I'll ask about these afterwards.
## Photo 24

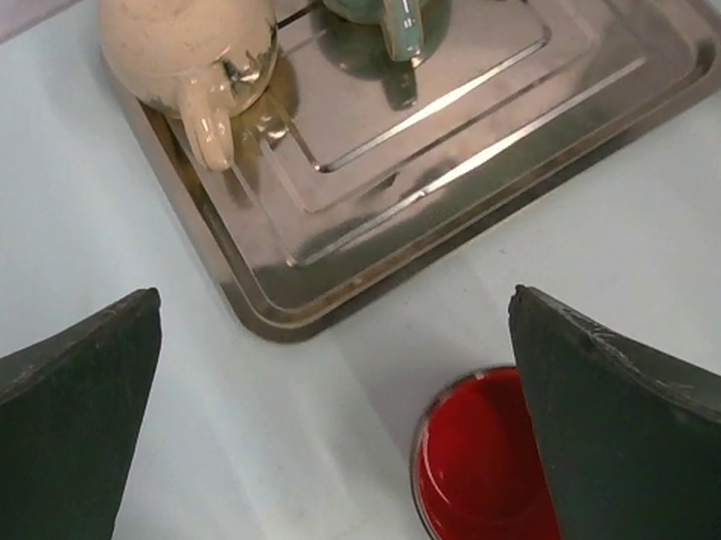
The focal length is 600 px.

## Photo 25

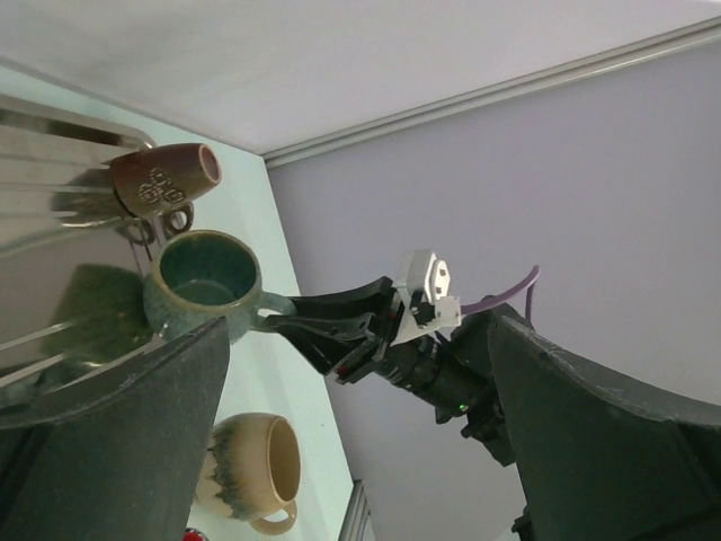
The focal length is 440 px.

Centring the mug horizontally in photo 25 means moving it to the right.
